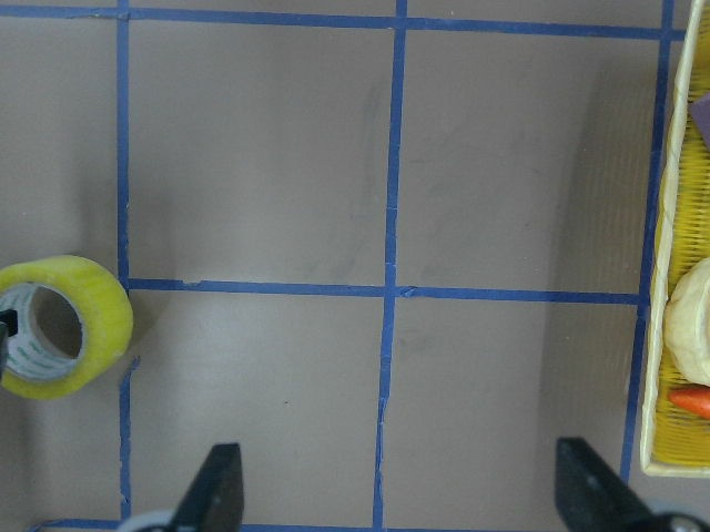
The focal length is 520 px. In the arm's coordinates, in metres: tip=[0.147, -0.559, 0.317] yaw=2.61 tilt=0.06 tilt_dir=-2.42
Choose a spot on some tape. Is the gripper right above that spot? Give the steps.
Tape: pixel (42, 370)
Going straight down, the gripper lands at: (366, 315)
Error right in the image: about -0.266 m
Error up in the image: about -0.031 m
Image right, in the arm's axes = (cos(yaw), sin(yaw)) = (cos(2.61), sin(2.61)) = (-0.862, 0.507)
Image up, in the arm's axes = (-sin(yaw), cos(yaw)) = (-0.507, -0.862)
Move = error right * image right + error up * image up = -0.266 * (-0.862, 0.507) + (-0.031) * (-0.507, -0.862) = (0.245, -0.108) m
Target = tip + move = (0.147, -0.559) + (0.245, -0.108) = (0.392, -0.667) m
Distance to move = sqrt(0.245^2 + (-0.108)^2) = 0.268 m
Lined up (within 0.02 m)? 0.268 >= 0.02, so no
